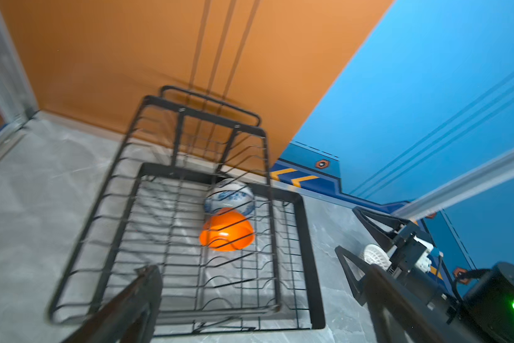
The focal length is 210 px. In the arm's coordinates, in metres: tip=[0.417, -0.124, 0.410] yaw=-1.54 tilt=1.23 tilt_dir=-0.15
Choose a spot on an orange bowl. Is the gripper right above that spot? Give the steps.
Orange bowl: pixel (227, 232)
Going straight down, the gripper lands at: (162, 336)
Gap right in the image ~ 0.074 m
Gap up in the image ~ 0.155 m
Image right, in the arm's axes = (cos(yaw), sin(yaw)) = (cos(-1.54), sin(-1.54)) = (0.031, -1.000)
Image up, in the arm's axes = (-sin(yaw), cos(yaw)) = (1.000, 0.031)
Move = gap right * image right + gap up * image up = 0.074 * (0.031, -1.000) + 0.155 * (1.000, 0.031) = (0.157, -0.069) m
New position = tip + move = (0.417, -0.124) + (0.157, -0.069) = (0.574, -0.193) m
Distance to move = sqrt(0.157**2 + (-0.069)**2) = 0.171 m
Lined up (within 0.02 m)? 0.171 >= 0.02, so no
